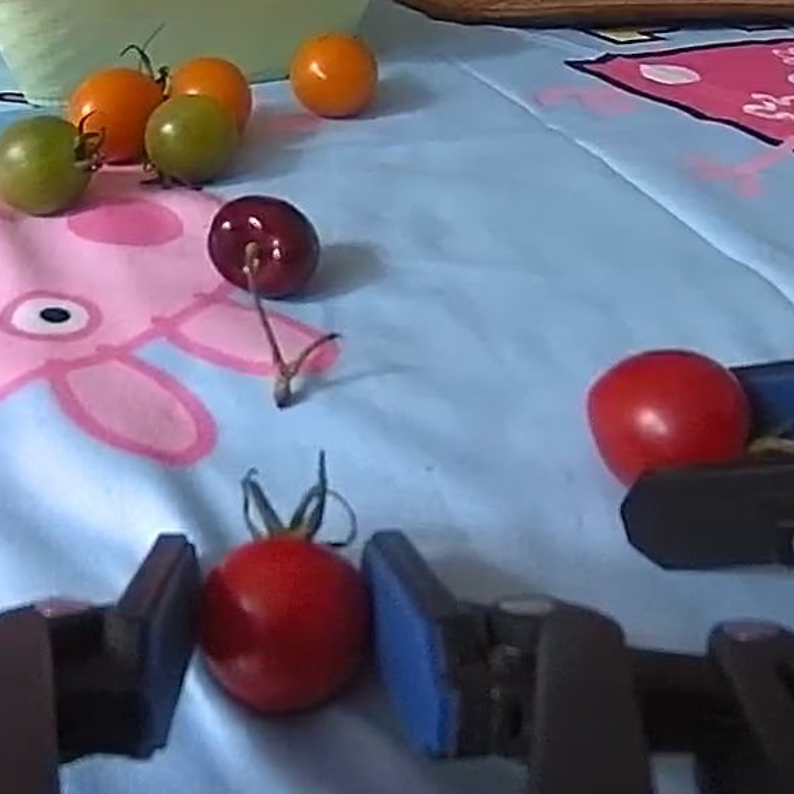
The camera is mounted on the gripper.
[request] With pixel rows counted downward from the top edge, which has the smaller row number, the red tomato near (286,624) or the cherry near (263,245)?
(A) the cherry
(B) the red tomato
[reply] (A)
[request] Suppose the cherry near (263,245) gets flicked horizontally so it leaves the picture as soon as possible. Does it go right or left?
(A) right
(B) left
[reply] (B)
[request] Would a gripper entering from the left border of the photo reach the cherry near (263,245) sooner than one entering from the right border?
(A) yes
(B) no
[reply] (A)
